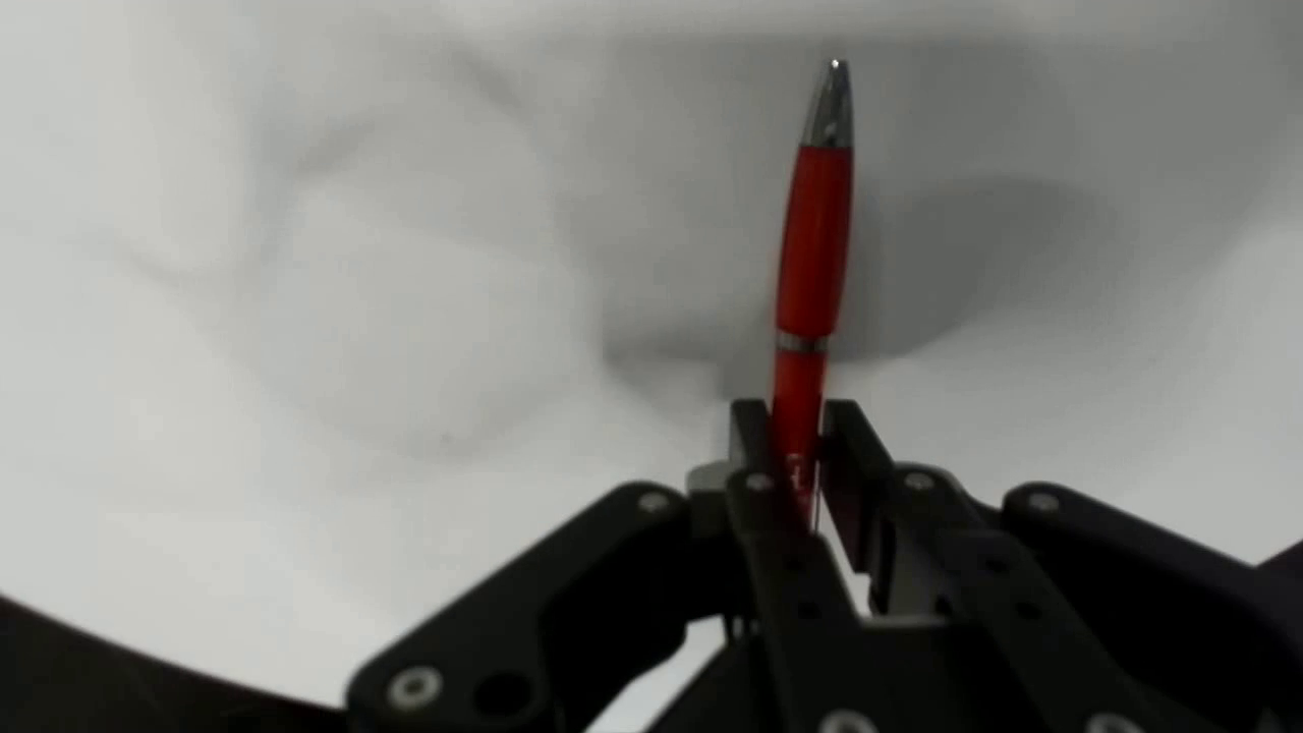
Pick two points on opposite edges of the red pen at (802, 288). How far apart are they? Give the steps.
True span: about 1.4 cm
Edges: (778, 286), (841, 293)
Span in pixels = sqrt((841 - 778)^2 + (293 - 286)^2) = 63 px
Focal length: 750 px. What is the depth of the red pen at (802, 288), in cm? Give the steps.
Depth = focal length * true span / span in pixels = 750 * 1.4 / 63 = 16.7 cm
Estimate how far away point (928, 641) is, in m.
0.092
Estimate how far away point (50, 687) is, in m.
1.270
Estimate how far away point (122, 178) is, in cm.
17.6
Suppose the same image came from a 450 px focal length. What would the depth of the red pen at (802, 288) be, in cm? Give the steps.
Depth = focal length * true span / span in pixels = 450 * 1.4 / 63 = 10.0 cm
